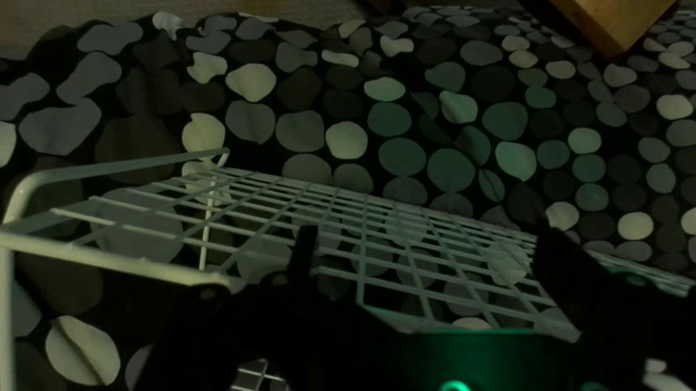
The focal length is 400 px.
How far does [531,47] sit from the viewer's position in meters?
0.44

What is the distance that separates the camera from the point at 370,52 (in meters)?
0.49

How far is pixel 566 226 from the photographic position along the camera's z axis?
1.286ft

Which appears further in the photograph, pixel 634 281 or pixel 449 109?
pixel 449 109

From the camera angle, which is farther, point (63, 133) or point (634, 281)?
point (63, 133)

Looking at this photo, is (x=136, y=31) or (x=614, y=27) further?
(x=136, y=31)

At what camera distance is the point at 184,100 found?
42.7 cm

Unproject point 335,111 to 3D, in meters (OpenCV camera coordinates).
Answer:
(-0.016, -0.089, 0.416)

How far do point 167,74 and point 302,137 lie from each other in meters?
0.18

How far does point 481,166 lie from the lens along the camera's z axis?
39.5 cm

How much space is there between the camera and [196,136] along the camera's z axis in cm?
40.6

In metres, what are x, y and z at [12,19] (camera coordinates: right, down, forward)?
(-0.907, -0.476, 1.071)

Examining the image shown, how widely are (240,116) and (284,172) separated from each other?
0.08m

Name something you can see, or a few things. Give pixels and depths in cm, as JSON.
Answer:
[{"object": "bed", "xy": [305, 130], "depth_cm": 41.2}]

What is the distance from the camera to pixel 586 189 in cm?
38.8

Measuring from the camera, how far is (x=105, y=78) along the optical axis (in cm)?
45.3

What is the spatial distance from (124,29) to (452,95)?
431 mm

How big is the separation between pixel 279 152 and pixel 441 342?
33.8 centimetres
